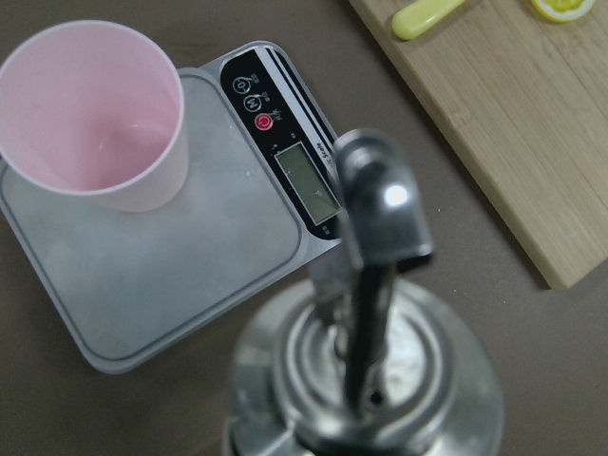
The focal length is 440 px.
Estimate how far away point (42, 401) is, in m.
0.273
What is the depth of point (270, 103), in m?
0.293
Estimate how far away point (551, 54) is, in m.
0.329
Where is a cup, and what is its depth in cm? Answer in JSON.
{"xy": [93, 123], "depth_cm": 24.1}
